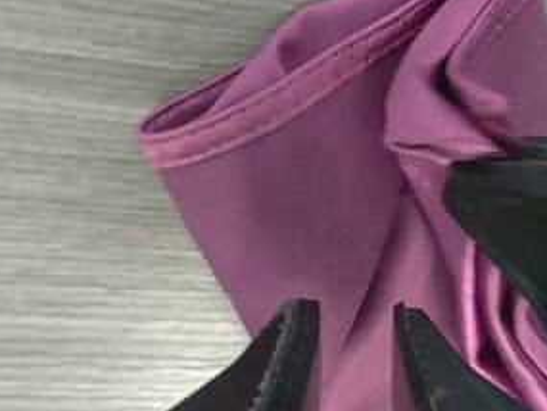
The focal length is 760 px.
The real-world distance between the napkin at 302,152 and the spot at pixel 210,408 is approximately 7.6 cm.
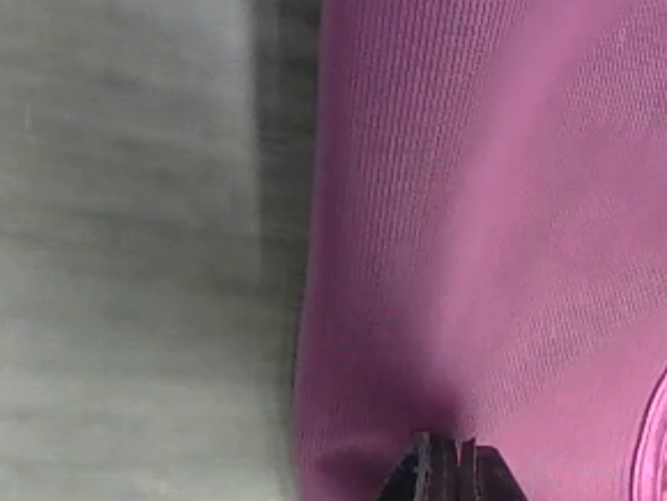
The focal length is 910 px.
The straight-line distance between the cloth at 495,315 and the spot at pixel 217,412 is 4.4 cm.
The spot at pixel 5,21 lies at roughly 9.3 cm from the camera.
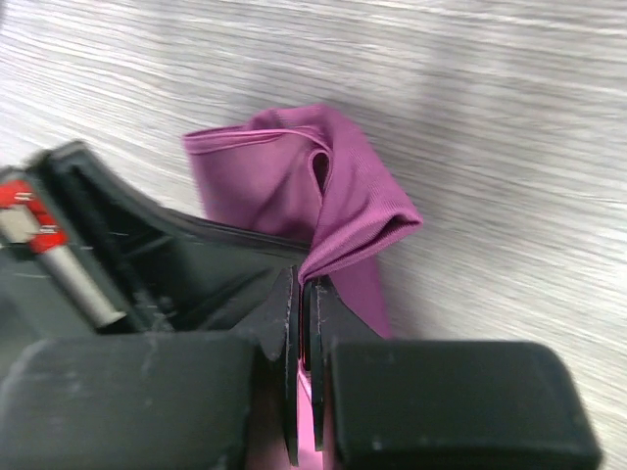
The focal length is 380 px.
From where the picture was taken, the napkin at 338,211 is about 13.0 cm away.
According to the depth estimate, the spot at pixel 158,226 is 12.8 cm from the camera.
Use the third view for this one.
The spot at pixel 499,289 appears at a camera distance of 16.5 cm.
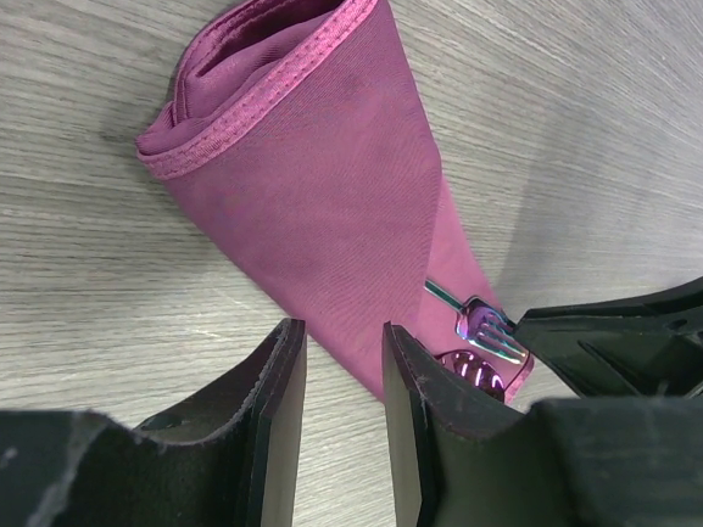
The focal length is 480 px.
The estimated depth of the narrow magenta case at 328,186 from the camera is 16.3 cm.
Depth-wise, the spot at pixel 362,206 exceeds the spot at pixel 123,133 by 3.3 cm.
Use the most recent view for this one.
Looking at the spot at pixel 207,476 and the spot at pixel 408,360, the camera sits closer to the spot at pixel 207,476.
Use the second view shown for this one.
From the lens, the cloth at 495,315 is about 13.7 cm away.
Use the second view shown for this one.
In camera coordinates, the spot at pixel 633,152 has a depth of 13.1 cm.
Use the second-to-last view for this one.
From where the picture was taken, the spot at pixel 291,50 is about 17.5 cm away.
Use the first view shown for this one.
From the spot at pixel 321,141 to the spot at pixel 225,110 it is 2.1 cm.
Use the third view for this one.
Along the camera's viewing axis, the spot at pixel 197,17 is 19.3 cm out.
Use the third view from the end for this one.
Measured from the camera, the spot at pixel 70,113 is 10.0 cm away.
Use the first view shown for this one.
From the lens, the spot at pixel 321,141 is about 16.1 cm away.
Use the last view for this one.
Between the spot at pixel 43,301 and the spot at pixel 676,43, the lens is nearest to the spot at pixel 43,301.
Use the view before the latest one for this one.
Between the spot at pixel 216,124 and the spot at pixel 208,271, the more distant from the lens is the spot at pixel 216,124.
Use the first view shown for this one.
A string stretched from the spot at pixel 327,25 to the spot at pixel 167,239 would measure 6.0 cm.
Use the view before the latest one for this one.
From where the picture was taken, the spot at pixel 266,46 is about 18.0 cm away.
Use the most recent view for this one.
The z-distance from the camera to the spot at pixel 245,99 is 13.0 cm.
